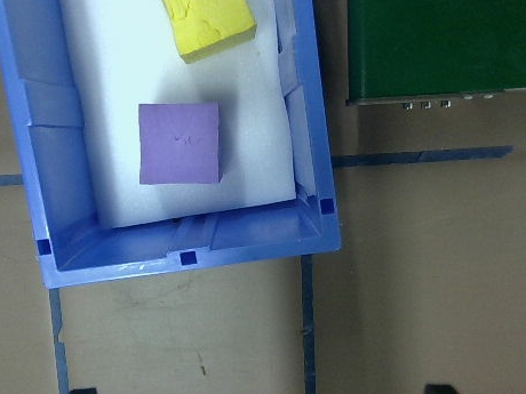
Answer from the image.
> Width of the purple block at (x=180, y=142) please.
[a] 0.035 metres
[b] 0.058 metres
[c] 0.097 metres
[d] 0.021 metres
b
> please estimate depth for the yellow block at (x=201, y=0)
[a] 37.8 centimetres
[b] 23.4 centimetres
a
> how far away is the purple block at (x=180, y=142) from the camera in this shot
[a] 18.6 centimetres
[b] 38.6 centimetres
b
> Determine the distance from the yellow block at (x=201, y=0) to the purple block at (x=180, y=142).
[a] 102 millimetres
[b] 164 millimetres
a
